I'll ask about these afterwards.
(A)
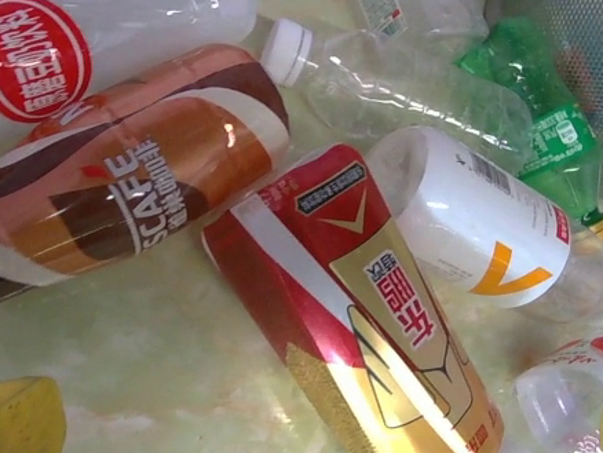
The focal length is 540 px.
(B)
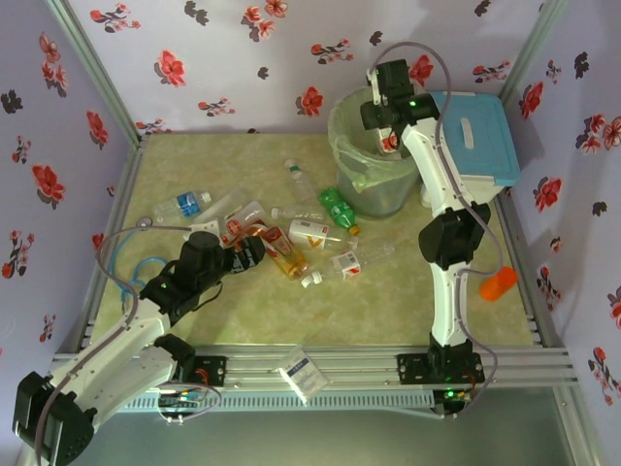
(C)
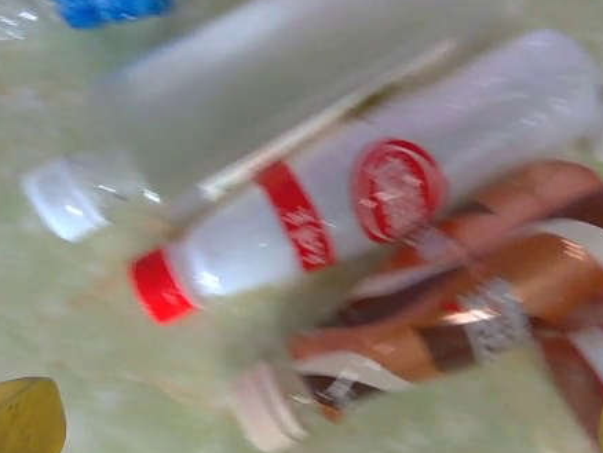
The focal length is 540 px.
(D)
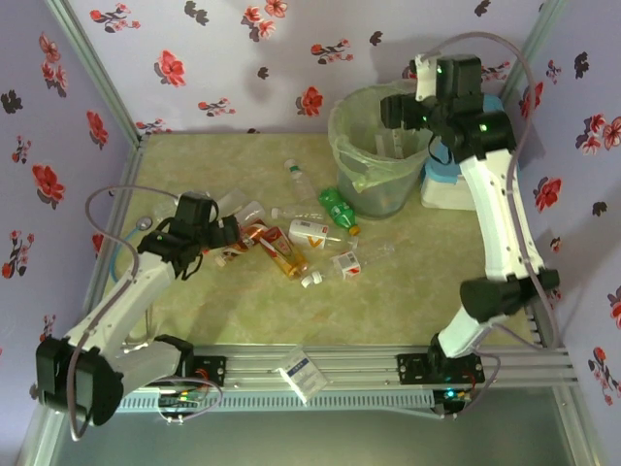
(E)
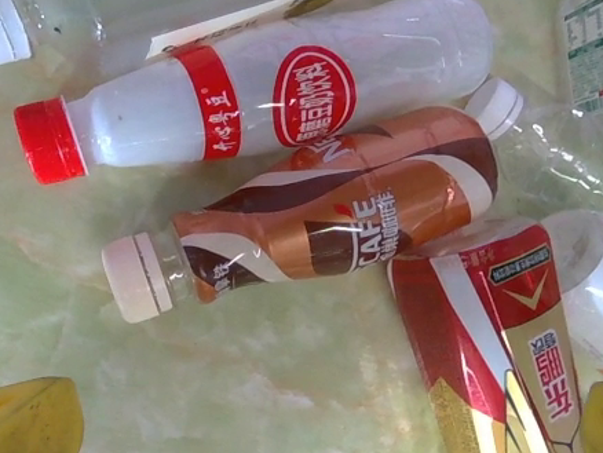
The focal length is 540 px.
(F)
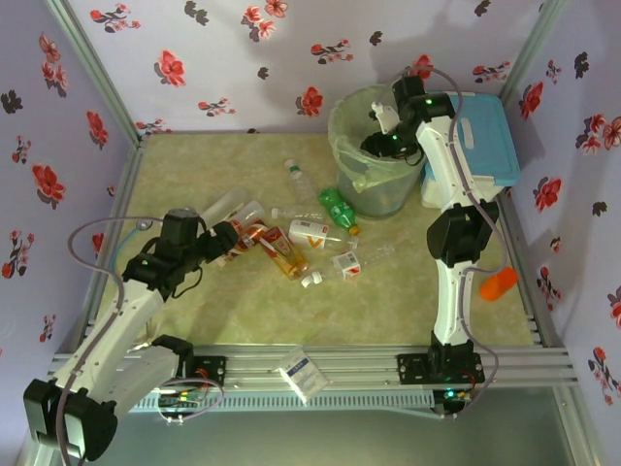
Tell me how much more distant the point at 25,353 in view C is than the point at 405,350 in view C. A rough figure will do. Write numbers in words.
Three centimetres

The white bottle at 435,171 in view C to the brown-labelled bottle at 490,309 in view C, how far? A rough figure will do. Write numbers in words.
Six centimetres

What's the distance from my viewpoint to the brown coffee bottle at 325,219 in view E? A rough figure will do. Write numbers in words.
Twenty-one centimetres

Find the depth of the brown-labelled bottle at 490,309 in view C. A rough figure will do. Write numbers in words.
Nineteen centimetres

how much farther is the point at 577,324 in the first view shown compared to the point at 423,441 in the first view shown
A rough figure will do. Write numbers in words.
Twelve centimetres

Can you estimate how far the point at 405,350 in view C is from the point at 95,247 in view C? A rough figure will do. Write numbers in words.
Fourteen centimetres

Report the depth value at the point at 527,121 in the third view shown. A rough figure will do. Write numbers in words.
Twenty-one centimetres

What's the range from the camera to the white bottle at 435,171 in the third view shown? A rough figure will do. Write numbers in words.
Twenty-one centimetres

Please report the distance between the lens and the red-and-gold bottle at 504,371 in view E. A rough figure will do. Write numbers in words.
Twenty-two centimetres

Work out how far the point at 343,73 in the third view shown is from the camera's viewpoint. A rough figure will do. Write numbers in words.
Twenty-one centimetres

